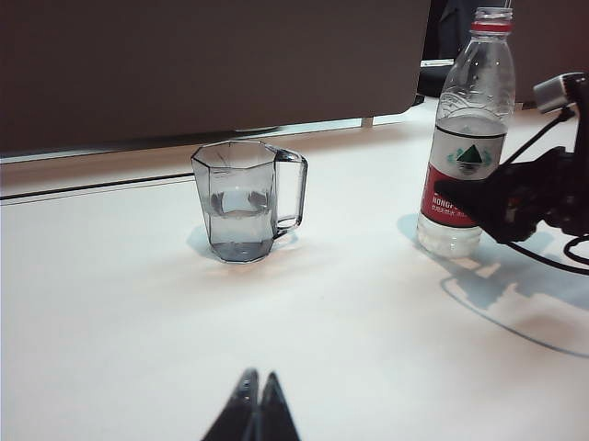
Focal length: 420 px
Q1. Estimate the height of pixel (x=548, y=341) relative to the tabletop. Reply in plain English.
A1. Its height is 0 millimetres.

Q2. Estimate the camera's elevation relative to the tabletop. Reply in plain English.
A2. The camera is at 239 millimetres.

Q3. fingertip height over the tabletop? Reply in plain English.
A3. The tips are 160 millimetres up.

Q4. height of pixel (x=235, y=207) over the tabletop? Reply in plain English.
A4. Its height is 63 millimetres.

